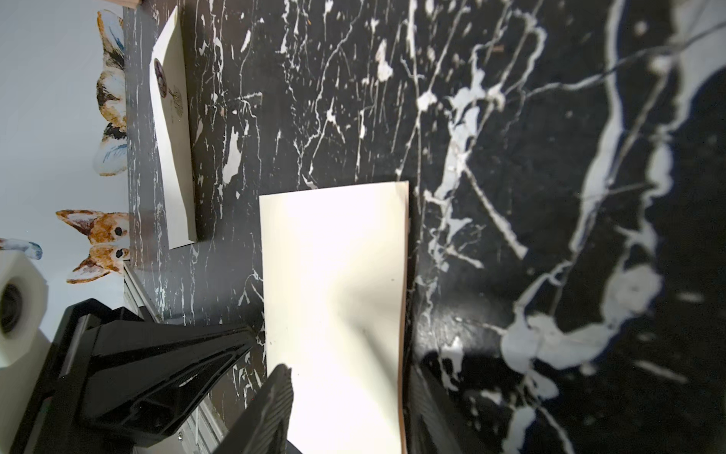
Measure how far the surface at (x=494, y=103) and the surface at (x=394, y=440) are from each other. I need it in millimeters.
approximately 121 mm
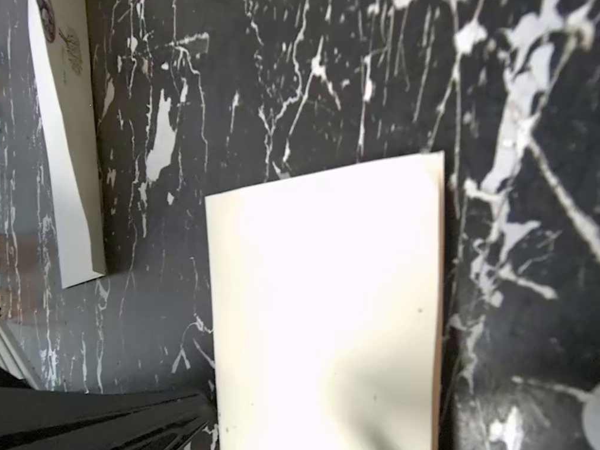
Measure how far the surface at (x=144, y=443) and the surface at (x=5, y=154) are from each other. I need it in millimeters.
approximately 455 mm
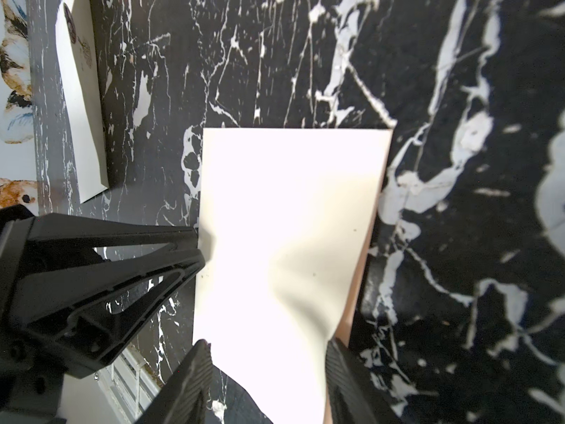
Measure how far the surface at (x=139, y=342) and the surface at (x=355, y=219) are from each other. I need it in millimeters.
approximately 240 mm
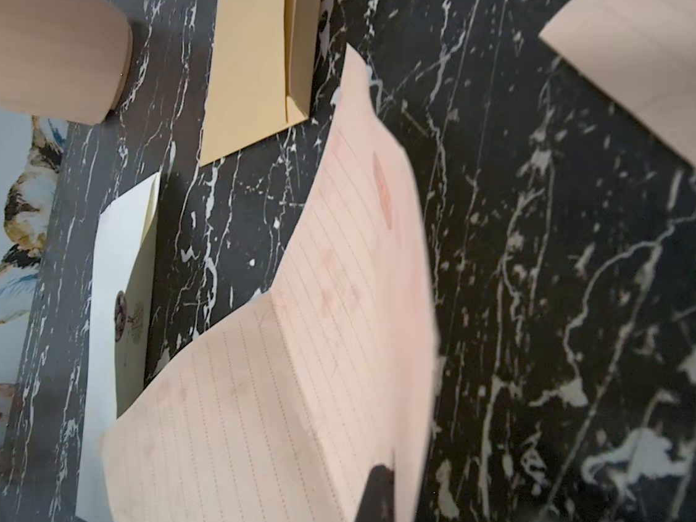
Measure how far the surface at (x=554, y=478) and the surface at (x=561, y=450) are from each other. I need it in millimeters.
approximately 7 mm
